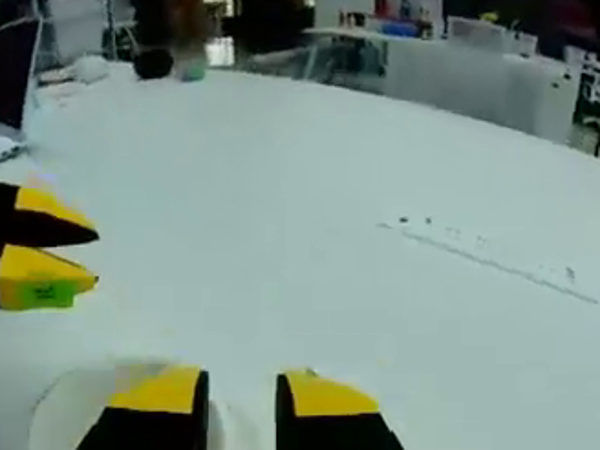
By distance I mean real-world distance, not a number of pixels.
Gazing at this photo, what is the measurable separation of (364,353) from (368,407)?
21.2 cm

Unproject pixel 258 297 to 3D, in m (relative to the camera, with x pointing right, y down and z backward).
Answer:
(-0.035, 0.064, -0.337)

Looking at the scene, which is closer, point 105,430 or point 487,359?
point 105,430

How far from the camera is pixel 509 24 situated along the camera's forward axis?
3.988 metres

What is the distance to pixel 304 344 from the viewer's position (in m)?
0.297

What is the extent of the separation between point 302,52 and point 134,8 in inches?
110.45

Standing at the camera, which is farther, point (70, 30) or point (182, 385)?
point (70, 30)

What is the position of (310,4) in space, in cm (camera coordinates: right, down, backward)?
(23.9, -317.1, -496.5)

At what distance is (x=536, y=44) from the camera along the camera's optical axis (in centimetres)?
392.8

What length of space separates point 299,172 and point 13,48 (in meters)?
0.623

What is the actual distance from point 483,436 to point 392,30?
3.737 m

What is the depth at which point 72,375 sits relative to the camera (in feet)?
0.571

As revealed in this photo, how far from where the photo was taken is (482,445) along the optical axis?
21.9 centimetres

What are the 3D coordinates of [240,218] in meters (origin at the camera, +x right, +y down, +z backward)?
(-0.069, -0.007, -0.444)

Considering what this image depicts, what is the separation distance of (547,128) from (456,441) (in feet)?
10.107

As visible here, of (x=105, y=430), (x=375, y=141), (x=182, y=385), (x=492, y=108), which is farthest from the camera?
(x=492, y=108)

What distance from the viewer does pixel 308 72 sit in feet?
11.410

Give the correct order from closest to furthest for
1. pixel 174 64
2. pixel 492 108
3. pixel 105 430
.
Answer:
pixel 105 430 < pixel 492 108 < pixel 174 64

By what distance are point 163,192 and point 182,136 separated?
218 millimetres

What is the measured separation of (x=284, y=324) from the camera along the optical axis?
31.4 centimetres

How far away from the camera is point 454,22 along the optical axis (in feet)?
7.878

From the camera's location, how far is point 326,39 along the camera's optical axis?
12.121 ft

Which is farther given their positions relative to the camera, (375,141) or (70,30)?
(70,30)
